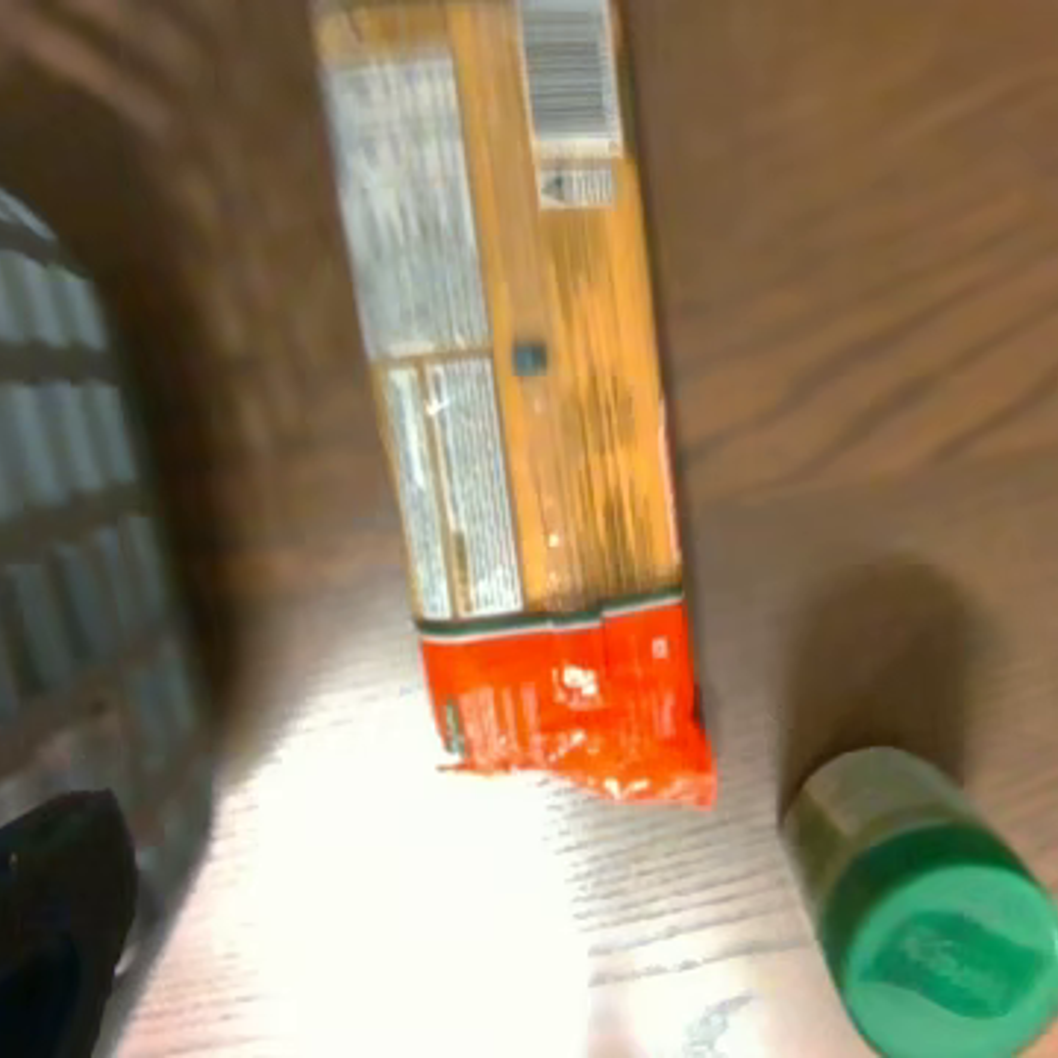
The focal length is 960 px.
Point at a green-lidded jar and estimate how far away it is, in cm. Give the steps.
Position in the image: (947, 941)
Edge pixels: (826, 955), (1017, 859)
Apparent size = sqrt((1017 - 826)^2 + (955 - 859)^2) = 214 px
Real size ≈ 5.9 cm
Distance = focal length * real size / apparent size = 960 * 5.9 / 214 = 26.5 cm
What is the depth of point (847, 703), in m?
0.338
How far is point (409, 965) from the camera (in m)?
0.339
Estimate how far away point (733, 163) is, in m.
0.303
